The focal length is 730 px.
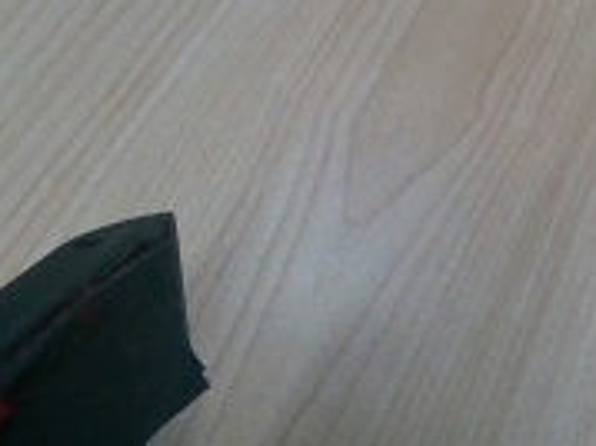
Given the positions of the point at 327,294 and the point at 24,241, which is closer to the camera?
the point at 327,294

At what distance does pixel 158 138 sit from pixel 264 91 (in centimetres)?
2.3

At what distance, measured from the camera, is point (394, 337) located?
0.117 metres

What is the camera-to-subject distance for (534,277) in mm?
115

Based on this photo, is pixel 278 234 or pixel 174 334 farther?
pixel 278 234

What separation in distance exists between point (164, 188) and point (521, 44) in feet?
0.250

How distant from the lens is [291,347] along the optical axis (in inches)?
4.75

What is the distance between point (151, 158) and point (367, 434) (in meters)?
0.072

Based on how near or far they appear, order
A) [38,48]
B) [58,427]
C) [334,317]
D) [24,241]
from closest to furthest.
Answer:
[58,427], [334,317], [24,241], [38,48]

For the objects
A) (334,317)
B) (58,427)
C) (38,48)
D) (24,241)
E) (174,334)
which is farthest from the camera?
(38,48)

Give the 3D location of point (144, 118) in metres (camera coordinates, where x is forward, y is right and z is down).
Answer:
(0.157, -0.030, -0.021)

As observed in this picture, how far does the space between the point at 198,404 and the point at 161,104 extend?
0.067 m

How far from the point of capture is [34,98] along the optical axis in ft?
0.550

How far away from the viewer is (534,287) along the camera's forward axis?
115mm

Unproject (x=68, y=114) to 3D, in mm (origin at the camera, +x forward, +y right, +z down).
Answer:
(163, -46, -22)

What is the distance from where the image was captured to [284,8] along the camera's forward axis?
0.166m

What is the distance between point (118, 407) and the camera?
8.3 cm

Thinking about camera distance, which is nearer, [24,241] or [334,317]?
[334,317]

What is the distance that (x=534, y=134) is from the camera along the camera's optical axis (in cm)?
13.1

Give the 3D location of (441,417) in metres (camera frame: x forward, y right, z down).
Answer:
(0.108, 0.022, 0.030)

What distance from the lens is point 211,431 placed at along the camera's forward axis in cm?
11.7

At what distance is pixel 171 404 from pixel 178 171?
63 mm
